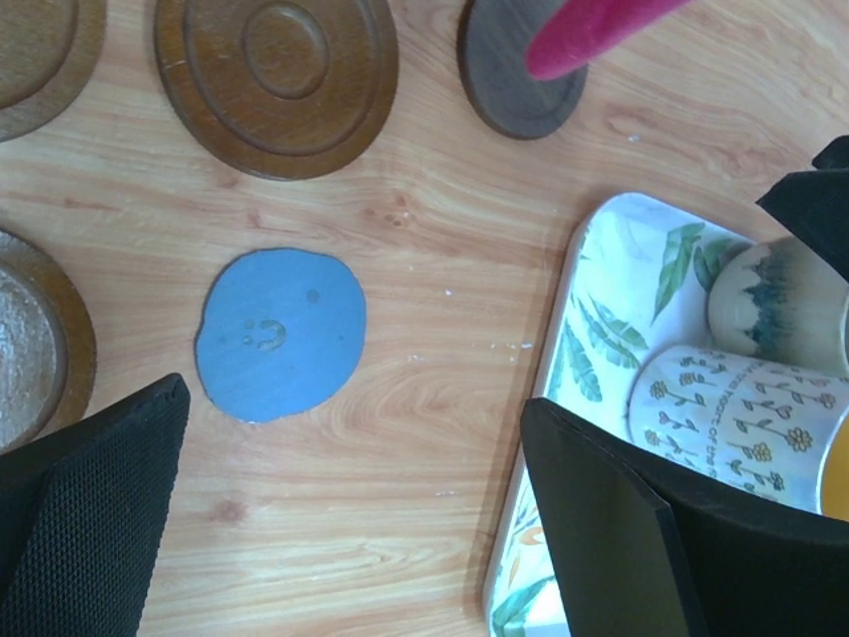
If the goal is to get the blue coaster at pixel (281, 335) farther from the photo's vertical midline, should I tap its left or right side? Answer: right
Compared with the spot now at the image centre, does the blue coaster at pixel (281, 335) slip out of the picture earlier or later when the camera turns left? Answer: later
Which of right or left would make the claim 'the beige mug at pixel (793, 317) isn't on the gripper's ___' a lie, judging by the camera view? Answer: right
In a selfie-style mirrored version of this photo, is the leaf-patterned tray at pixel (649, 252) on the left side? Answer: yes
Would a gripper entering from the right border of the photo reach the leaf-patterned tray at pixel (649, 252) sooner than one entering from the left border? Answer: yes
